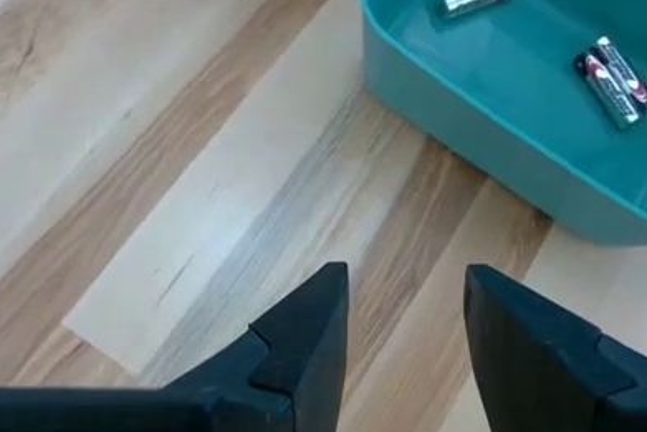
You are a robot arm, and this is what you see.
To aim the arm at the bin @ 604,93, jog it 12.5 cm right and 1.0 cm up.
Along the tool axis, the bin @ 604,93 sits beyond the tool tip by 20.4 cm.
